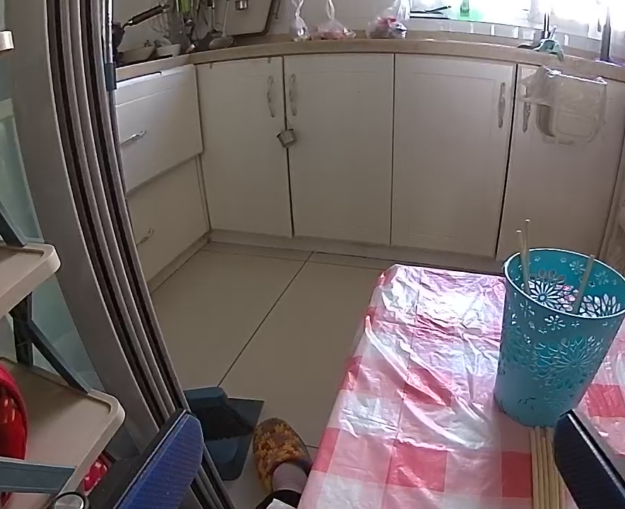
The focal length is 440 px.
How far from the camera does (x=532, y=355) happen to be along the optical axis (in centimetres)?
35.5

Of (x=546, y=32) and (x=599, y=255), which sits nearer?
(x=599, y=255)

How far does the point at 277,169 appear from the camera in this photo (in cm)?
153.0

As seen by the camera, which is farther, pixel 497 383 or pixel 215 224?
pixel 215 224

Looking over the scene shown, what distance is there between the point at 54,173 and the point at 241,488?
28.16 inches

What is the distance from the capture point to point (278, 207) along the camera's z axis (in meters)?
1.606

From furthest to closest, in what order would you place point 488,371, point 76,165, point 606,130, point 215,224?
point 215,224 → point 606,130 → point 488,371 → point 76,165

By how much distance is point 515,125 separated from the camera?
1168mm

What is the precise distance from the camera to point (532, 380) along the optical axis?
36.6 cm

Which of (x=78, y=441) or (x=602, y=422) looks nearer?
(x=78, y=441)

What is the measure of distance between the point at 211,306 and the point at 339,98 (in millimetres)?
787

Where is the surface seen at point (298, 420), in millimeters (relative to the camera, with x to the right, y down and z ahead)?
(-41, 384, 966)

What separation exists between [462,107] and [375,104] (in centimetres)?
27.1

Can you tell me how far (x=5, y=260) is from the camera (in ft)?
0.923

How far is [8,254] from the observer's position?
0.289m

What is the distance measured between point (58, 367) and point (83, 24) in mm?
330

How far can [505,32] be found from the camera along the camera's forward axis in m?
1.505

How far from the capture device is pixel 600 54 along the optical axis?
50.84 inches

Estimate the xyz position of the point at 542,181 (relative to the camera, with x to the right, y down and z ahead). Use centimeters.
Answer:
(70.8, -24.1, 120.9)

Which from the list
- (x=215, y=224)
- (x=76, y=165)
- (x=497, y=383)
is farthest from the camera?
(x=215, y=224)

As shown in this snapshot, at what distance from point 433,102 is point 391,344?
0.955 metres

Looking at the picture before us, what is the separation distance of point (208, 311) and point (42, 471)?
44.24 inches

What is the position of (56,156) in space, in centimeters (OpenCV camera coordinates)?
(-23.4, -9.1, 33.8)
